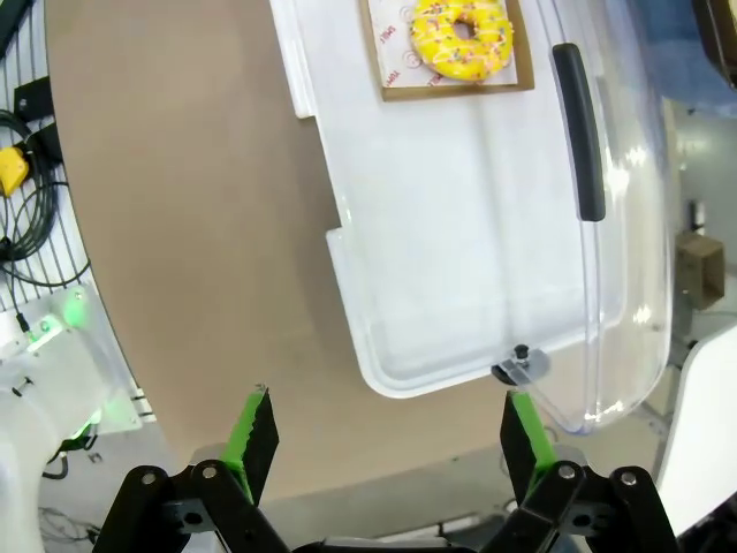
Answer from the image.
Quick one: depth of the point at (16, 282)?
Approx. 18.6 inches.
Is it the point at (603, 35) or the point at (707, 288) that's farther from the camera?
The point at (707, 288).
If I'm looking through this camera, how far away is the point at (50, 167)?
Approx. 17.1 inches.
